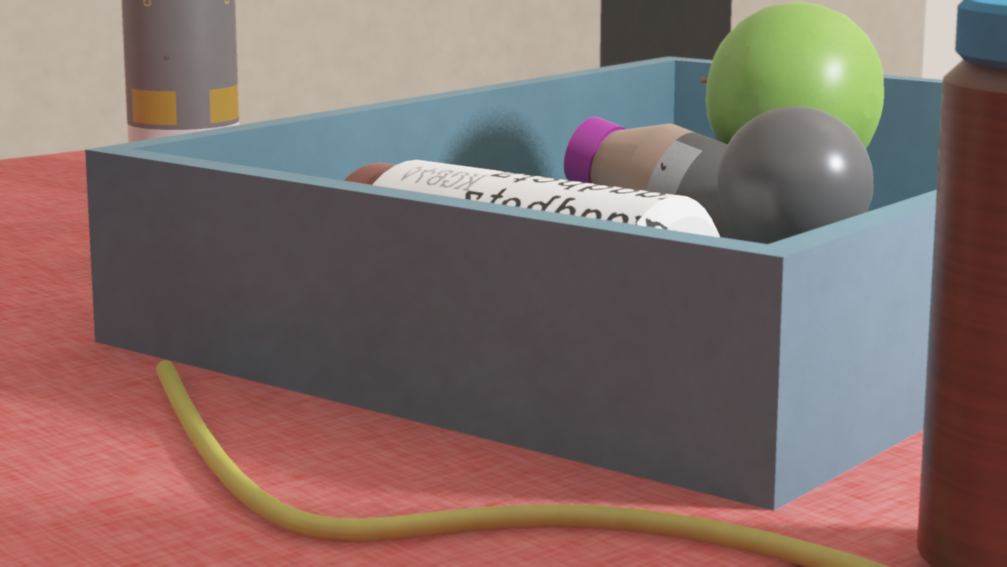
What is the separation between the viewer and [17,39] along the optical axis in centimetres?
415.6

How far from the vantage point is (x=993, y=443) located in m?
0.45

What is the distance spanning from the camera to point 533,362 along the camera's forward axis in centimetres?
58.1

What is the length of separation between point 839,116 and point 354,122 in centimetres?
20.6

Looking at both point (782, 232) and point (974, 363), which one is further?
point (782, 232)

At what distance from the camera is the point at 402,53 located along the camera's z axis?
4853 mm

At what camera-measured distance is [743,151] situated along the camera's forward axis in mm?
665

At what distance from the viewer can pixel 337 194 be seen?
62.0cm

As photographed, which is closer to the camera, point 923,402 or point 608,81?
point 923,402

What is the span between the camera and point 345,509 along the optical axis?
536mm

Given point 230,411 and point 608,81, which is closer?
point 230,411

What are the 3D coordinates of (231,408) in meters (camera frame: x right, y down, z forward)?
(-0.093, 0.043, 0.631)

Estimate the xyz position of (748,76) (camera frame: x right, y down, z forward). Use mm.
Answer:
(98, -83, 742)

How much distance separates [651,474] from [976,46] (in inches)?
6.94

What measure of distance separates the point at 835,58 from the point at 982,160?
300 millimetres

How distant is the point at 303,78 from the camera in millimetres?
4667
